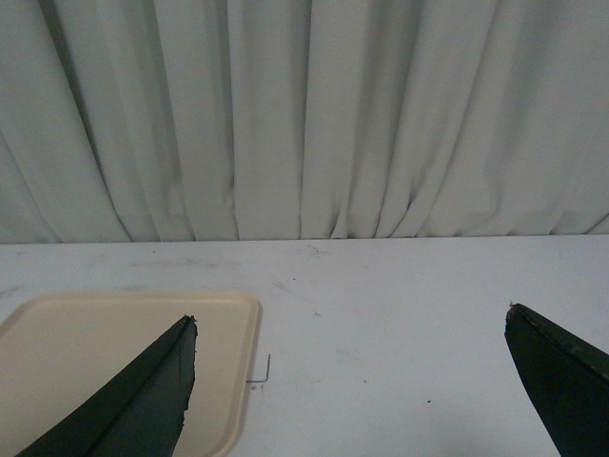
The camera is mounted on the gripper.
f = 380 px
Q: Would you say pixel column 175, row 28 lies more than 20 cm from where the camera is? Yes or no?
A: yes
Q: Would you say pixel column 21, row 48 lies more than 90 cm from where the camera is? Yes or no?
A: no
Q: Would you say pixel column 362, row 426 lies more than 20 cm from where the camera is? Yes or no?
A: yes
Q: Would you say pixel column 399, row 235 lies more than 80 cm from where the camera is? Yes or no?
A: no
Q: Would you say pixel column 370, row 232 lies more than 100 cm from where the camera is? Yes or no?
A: no
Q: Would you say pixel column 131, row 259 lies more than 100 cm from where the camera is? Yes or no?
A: no
